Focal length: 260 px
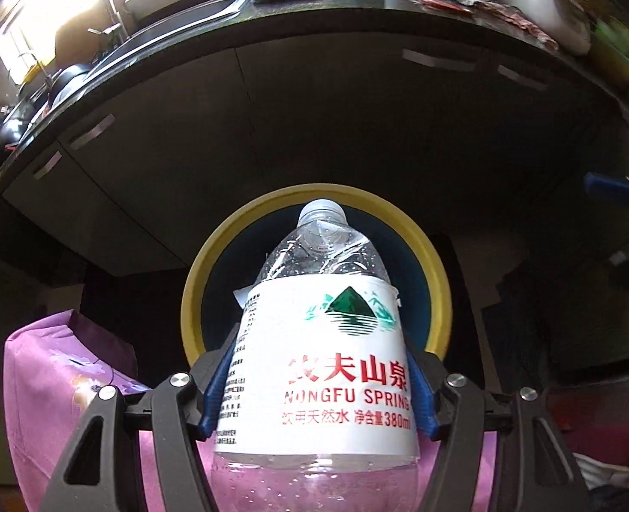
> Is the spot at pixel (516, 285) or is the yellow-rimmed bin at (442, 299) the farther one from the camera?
Comparing how far the spot at pixel (516, 285) and the yellow-rimmed bin at (442, 299) are from the camera, the farther is the spot at pixel (516, 285).
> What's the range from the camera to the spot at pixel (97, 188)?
The spot at pixel (97, 188) appears at a camera distance of 45.0 centimeters.
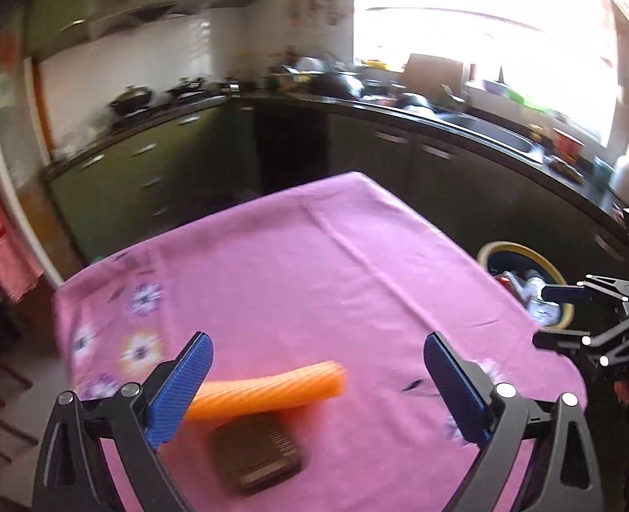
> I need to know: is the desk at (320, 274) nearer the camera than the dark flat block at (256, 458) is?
nope
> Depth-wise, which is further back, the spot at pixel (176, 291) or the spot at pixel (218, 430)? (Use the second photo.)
Out of the spot at pixel (176, 291) and the spot at pixel (218, 430), the one further from the camera is the spot at pixel (176, 291).
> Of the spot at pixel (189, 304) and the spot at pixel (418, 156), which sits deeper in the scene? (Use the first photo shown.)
Of the spot at pixel (189, 304) and the spot at pixel (418, 156), the one sitting further away is the spot at pixel (418, 156).
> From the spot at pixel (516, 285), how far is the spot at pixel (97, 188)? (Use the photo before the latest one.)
The vector from the spot at pixel (516, 285) to the spot at pixel (97, 188) has a length of 140.0 centimeters.
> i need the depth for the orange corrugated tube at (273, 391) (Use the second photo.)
From the lens, the orange corrugated tube at (273, 391) is about 18.0 centimeters away.
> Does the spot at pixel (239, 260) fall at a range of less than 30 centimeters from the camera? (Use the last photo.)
nope
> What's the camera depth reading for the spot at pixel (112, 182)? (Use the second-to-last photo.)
The range from the camera to the spot at pixel (112, 182) is 45.1 centimeters.
